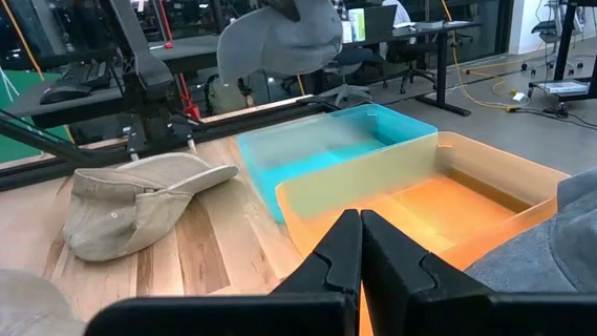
The arm's lateral step to align the jaws with the orange bin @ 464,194 is 6.4 in to the right.
The side-to-side move that centers the gripper on the tan cap @ 130,200 is 10.5 in to the left.
The camera is separated from the tan cap @ 130,200 by 16.9 in.
In the gripper's forward direction, the gap from the tips to the orange bin measures 12.1 in.
